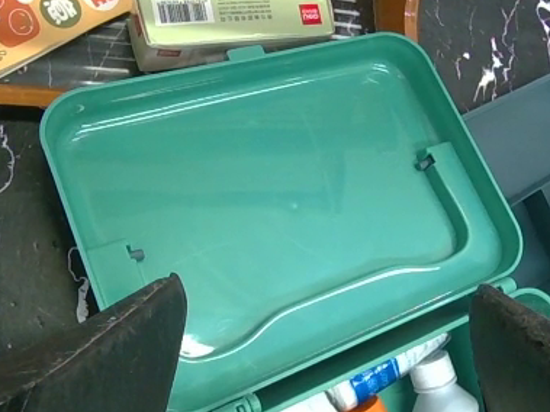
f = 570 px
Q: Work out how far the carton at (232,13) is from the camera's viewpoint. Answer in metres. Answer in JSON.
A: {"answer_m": 0.328}
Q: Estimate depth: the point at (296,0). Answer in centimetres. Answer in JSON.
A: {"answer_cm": 34.1}
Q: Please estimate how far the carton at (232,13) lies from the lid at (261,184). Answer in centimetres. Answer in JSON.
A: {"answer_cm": 10.4}
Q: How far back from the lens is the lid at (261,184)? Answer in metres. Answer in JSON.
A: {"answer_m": 0.299}
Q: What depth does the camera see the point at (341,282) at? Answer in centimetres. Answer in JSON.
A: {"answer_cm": 28.6}
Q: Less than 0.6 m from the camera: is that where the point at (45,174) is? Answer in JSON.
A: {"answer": true}
